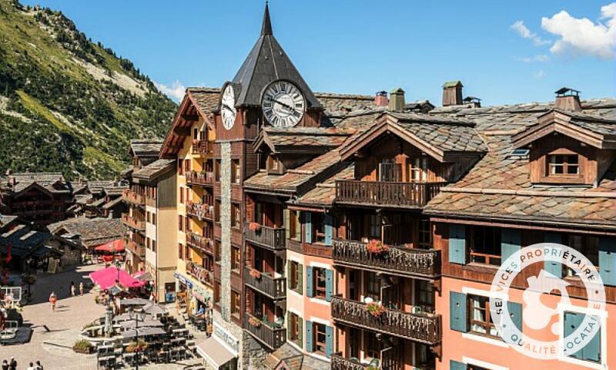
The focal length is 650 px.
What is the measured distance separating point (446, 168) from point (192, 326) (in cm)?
2976

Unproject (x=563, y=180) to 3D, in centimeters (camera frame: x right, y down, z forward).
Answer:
(848, -14, 2153)

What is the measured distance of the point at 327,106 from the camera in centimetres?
4506

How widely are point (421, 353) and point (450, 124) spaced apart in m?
9.68

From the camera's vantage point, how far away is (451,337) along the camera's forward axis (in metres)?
23.5

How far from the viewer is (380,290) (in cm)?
2736

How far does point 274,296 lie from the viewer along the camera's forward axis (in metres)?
32.8

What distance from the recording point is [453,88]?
132 ft

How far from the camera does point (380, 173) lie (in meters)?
26.9

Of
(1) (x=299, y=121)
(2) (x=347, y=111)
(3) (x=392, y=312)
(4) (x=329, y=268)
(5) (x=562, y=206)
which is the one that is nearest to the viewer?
(5) (x=562, y=206)

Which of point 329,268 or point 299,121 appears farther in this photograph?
point 299,121

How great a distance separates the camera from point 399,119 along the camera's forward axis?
2520 centimetres

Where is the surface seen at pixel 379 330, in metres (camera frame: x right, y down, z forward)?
(2.81, 5.67, 25.30)

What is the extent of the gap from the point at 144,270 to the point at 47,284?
1398 cm

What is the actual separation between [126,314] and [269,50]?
2036 cm

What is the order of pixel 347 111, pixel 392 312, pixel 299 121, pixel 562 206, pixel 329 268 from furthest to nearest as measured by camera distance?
pixel 347 111 > pixel 299 121 > pixel 329 268 > pixel 392 312 > pixel 562 206

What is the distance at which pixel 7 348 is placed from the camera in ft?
146

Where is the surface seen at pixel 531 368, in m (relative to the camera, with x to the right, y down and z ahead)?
(7.35, 6.03, 21.28)

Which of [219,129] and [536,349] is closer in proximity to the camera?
[536,349]

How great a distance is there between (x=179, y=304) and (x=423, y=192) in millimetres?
34711

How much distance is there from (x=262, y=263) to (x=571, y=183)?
1881 centimetres

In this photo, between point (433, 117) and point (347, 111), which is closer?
point (433, 117)

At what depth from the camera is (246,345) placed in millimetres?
37125
